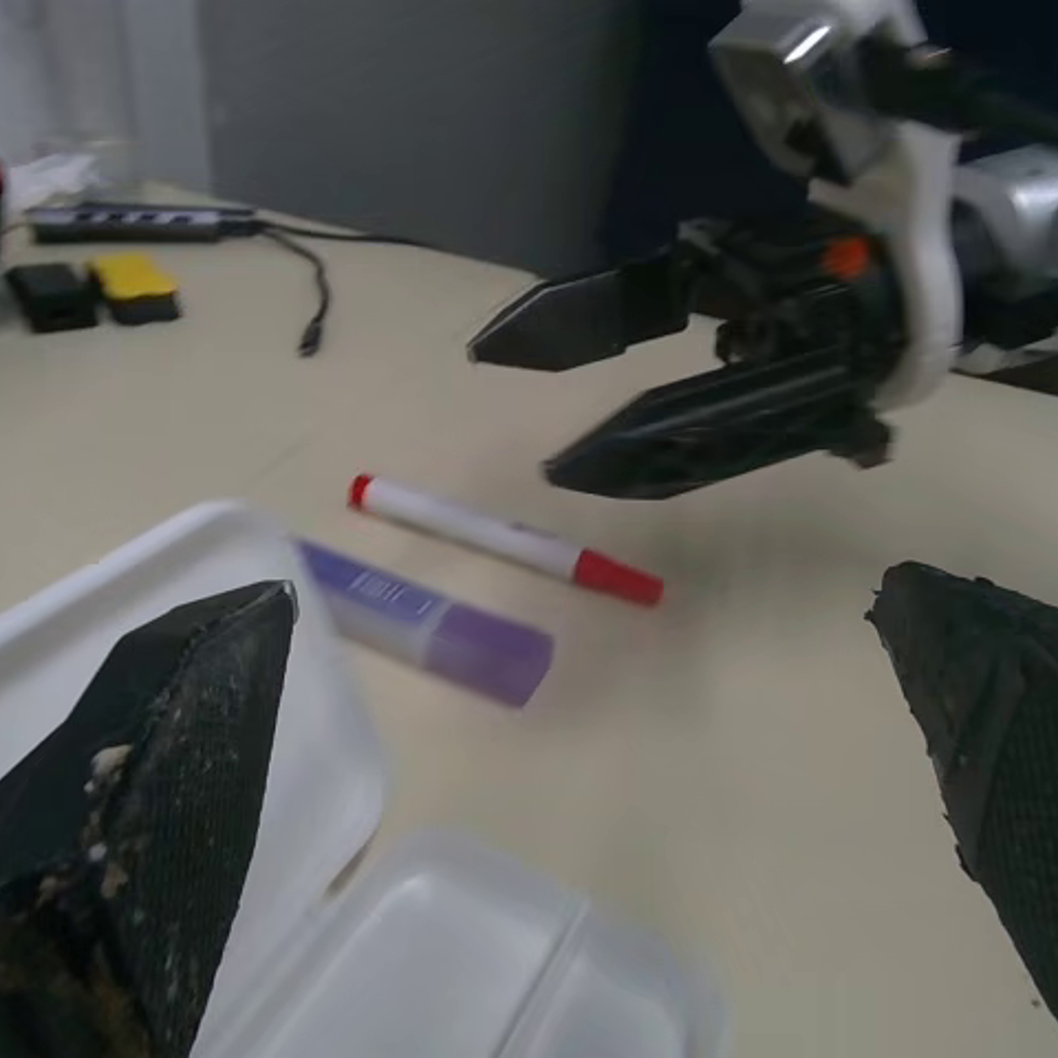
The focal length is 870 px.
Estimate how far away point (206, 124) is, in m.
0.810
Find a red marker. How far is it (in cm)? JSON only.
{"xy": [503, 538], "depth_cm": 32.3}
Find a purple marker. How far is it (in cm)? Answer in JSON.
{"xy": [426, 622], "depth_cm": 27.1}
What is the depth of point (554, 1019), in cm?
18.6
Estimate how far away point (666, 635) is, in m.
0.298
